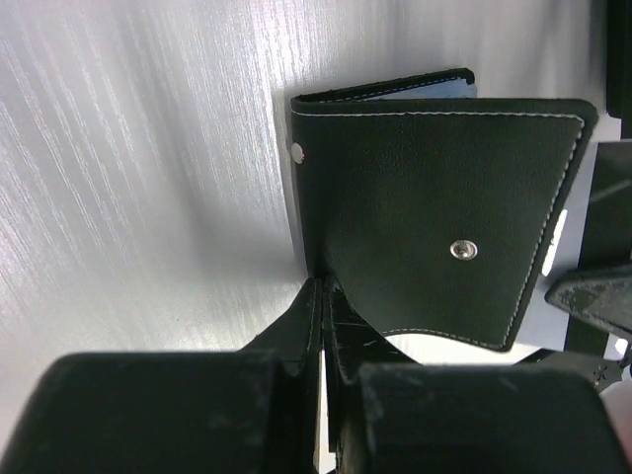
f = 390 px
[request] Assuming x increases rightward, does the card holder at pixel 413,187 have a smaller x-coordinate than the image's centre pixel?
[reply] no
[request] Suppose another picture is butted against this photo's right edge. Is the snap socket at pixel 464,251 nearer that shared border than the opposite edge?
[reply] yes
